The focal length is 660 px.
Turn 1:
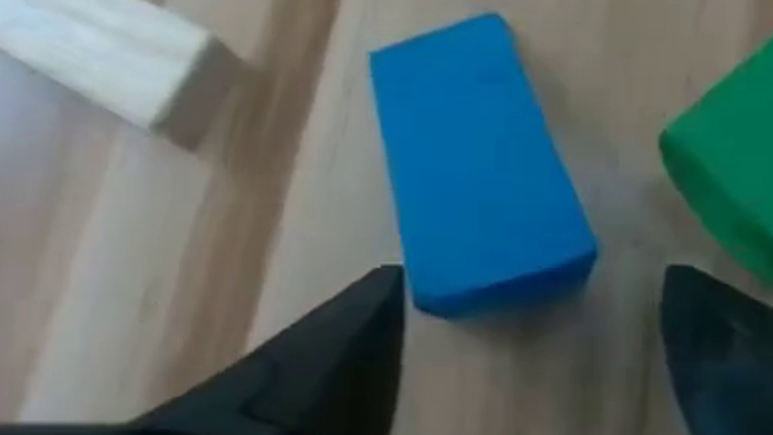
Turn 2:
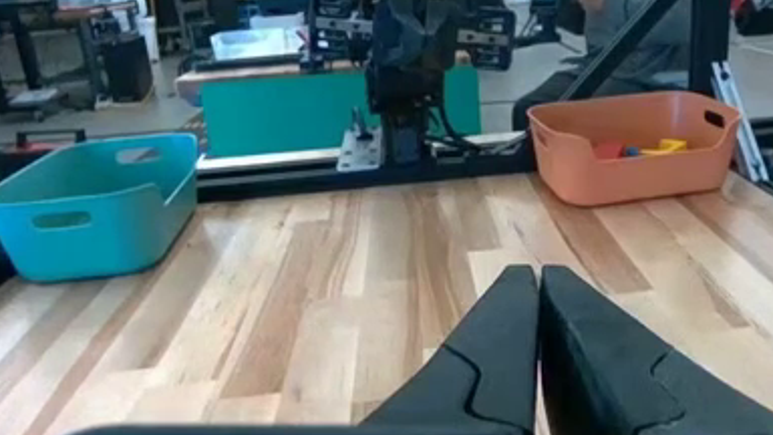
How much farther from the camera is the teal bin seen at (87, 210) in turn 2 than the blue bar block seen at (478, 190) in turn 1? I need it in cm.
42.3cm
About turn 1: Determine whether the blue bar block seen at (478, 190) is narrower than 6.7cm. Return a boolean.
true
